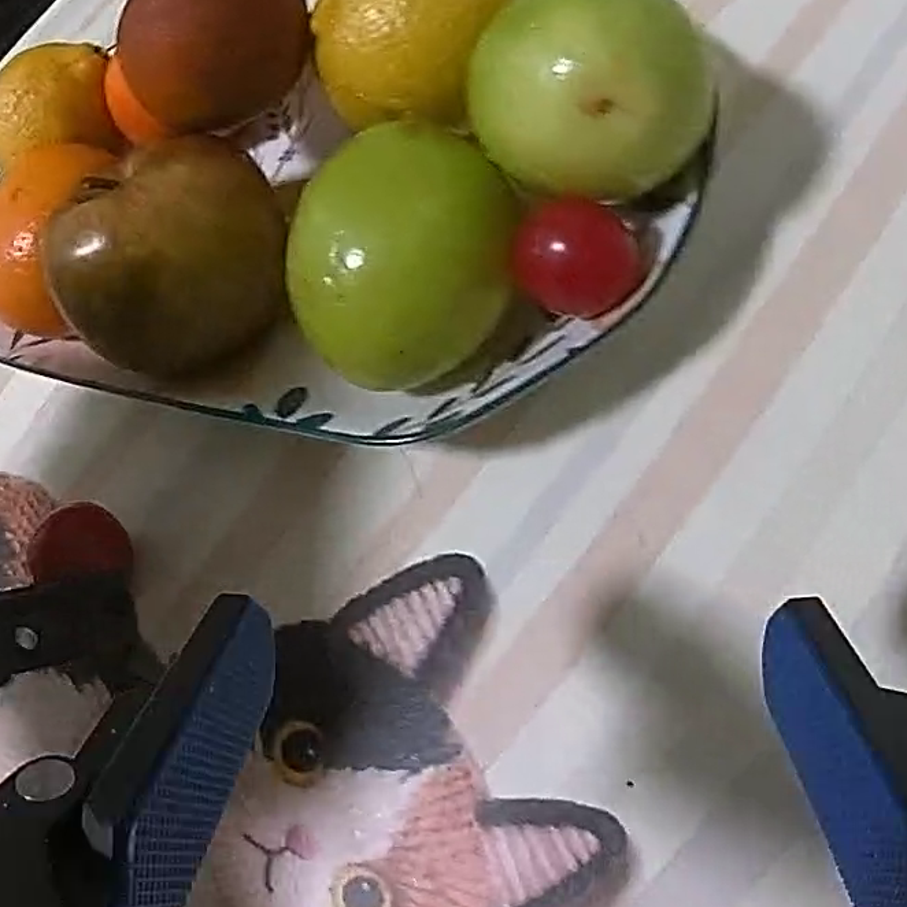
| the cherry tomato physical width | 28 mm |
